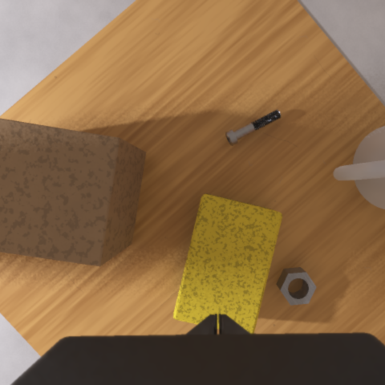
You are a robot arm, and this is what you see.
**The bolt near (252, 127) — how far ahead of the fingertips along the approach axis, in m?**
0.085 m.

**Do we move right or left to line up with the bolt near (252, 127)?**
Right.

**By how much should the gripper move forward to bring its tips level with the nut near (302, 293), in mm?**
93 mm.

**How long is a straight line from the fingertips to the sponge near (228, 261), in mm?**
70 mm.

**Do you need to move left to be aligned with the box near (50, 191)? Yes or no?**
Yes.

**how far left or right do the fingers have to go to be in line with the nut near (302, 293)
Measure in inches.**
Right: 2.8 in.

